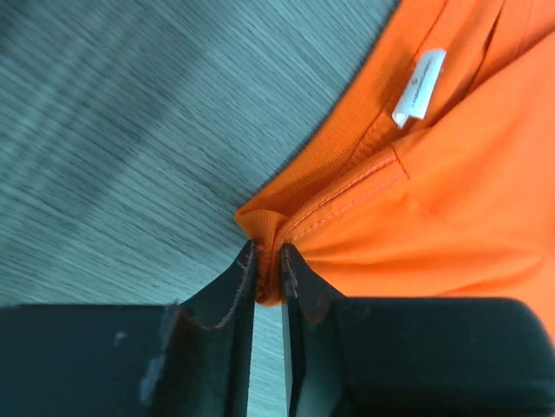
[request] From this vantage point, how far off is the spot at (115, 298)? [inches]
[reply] Approximately 5.8 in
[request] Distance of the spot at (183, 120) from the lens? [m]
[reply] Approximately 0.131 m
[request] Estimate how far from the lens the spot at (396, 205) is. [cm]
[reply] Approximately 16.5 cm
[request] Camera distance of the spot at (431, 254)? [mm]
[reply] Approximately 178 mm
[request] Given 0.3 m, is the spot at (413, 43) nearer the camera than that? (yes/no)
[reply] Yes
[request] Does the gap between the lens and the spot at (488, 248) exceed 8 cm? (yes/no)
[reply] Yes
